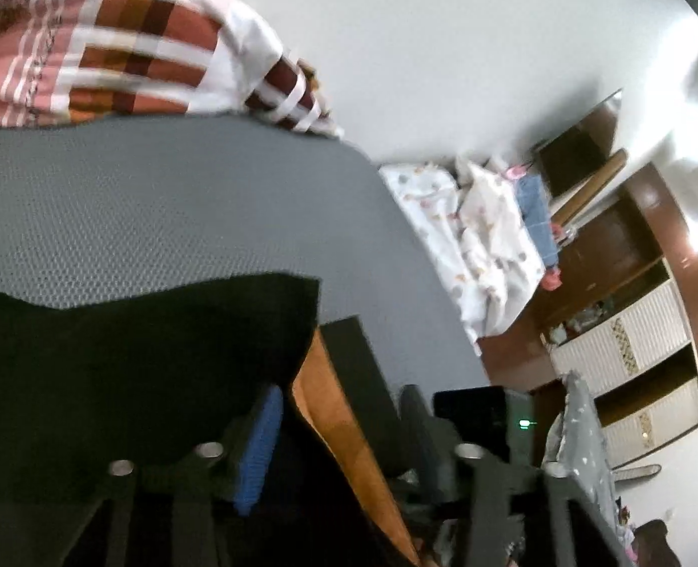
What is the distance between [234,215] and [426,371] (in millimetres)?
299

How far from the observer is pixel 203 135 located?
0.334 meters

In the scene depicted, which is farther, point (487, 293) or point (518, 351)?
point (518, 351)

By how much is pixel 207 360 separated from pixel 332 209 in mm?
294

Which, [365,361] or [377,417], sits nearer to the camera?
[377,417]

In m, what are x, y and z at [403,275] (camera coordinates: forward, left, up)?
(0.467, -0.083, 0.013)

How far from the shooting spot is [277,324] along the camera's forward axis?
234 millimetres

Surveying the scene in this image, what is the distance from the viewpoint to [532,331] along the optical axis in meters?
3.273

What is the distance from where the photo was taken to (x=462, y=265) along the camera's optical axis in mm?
792

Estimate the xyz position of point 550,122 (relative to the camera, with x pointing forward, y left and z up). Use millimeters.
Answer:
(971, -852, 703)

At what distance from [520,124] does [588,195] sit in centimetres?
165.3

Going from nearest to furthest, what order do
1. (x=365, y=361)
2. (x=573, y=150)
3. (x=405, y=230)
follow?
(x=365, y=361) → (x=405, y=230) → (x=573, y=150)

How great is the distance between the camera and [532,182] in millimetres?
964

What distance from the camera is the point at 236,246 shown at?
282 millimetres

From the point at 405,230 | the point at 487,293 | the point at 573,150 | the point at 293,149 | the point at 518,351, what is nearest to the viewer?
the point at 293,149

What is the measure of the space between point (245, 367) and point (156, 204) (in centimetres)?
17.5

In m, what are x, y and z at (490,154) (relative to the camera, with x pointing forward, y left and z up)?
(1.057, -0.560, 0.520)

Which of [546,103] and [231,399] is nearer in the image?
[231,399]

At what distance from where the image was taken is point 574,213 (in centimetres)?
210.7

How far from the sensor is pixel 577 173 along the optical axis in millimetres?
1229

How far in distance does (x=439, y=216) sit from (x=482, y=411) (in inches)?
28.85

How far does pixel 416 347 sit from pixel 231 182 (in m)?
0.309

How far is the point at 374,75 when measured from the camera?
0.574 meters
